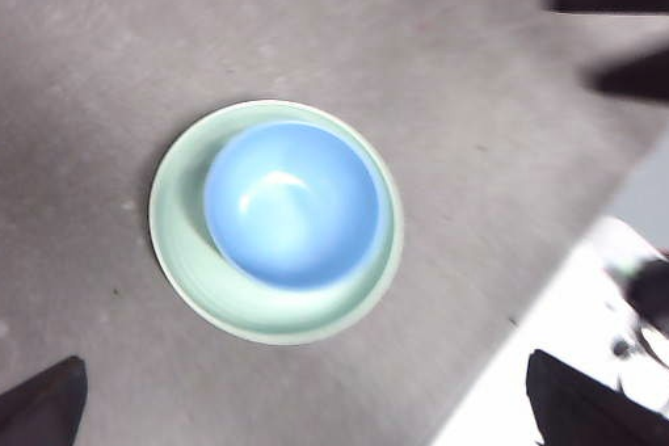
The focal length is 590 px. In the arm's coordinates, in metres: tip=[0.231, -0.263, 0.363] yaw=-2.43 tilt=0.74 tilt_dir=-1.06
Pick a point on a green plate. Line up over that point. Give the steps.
Green plate: at (251, 310)
Going straight down, the gripper lands at: (225, 431)
Error right in the image ≈ 0.014 m
Error up in the image ≈ 0.088 m
Image right, in the arm's axes = (cos(yaw), sin(yaw)) = (cos(-2.43), sin(-2.43)) = (-0.757, -0.653)
Image up, in the arm's axes = (-sin(yaw), cos(yaw)) = (0.653, -0.757)
Move = error right * image right + error up * image up = 0.014 * (-0.757, -0.653) + 0.088 * (0.653, -0.757) = (0.047, -0.076) m
Target = tip + move = (0.231, -0.263) + (0.047, -0.076) = (0.278, -0.339) m
Length of the move = sqrt(0.047^2 + (-0.076)^2) = 0.089 m
Lined up to begin with (within 0.02 m)? 0.089 >= 0.02, so no
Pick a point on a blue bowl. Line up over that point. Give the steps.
Blue bowl: at (294, 215)
Going straight down, the gripper lands at: (225, 431)
Error right in the image ≈ 0.048 m
Error up in the image ≈ 0.170 m
Image right, in the arm's axes = (cos(yaw), sin(yaw)) = (cos(-2.43), sin(-2.43)) = (-0.757, -0.653)
Image up, in the arm's axes = (-sin(yaw), cos(yaw)) = (0.653, -0.757)
Move = error right * image right + error up * image up = 0.048 * (-0.757, -0.653) + 0.170 * (0.653, -0.757) = (0.075, -0.160) m
Target = tip + move = (0.231, -0.263) + (0.075, -0.160) = (0.306, -0.423) m
Length of the move = sqrt(0.075^2 + (-0.160)^2) = 0.177 m
Lined up to begin with (within 0.02 m)? 0.177 >= 0.02, so no
